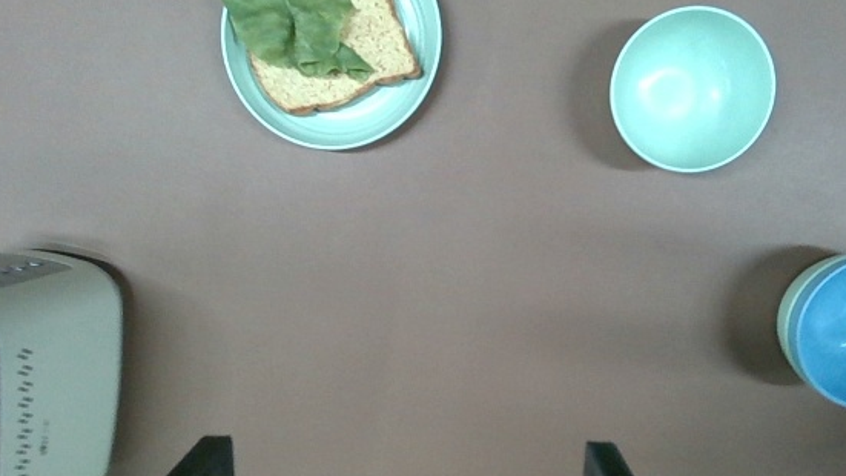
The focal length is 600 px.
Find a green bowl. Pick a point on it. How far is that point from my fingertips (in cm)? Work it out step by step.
Where the fingertips would meet: at (409, 474), depth ≈ 16.4 cm
Green bowl: at (693, 88), depth ≈ 53.1 cm
Ahead = object depth - fingertip depth = 53.1 - 16.4 = 36.7 cm
Right of the fingertips ≈ 23.1 cm
Down from the fingertips ≈ -20.7 cm
Distance = √(ahead² + right² + down²) = √(36.7² + 23.1² + (-20.7)²) = 48.1 cm
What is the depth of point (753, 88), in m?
0.497
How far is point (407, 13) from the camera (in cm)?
53.2
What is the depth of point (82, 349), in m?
0.520
